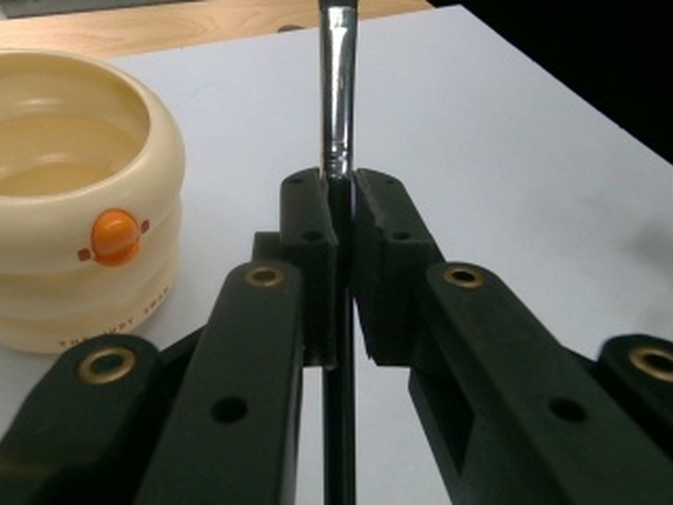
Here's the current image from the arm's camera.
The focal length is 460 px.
The point at (x=297, y=217) has a depth from the camera of 3.7 inches.
Going straight from the point at (x=297, y=217) to the point at (x=453, y=127) covers 14.1 inches.
The depth at the point at (x=74, y=99) is 7.7 inches.
